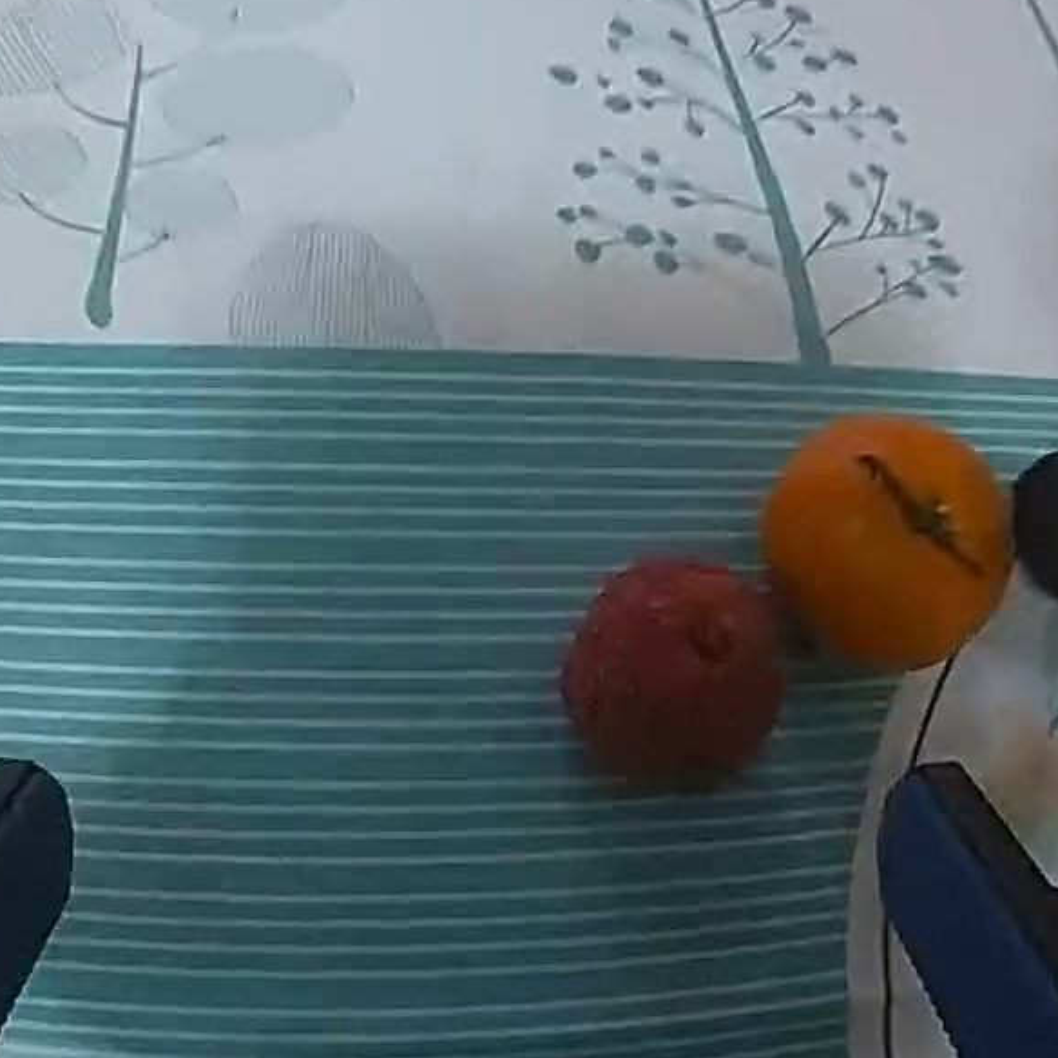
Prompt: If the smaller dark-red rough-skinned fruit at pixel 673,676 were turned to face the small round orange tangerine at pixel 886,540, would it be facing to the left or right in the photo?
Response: Right

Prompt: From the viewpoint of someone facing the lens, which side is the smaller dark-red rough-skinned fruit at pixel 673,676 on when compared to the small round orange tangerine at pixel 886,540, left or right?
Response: Right

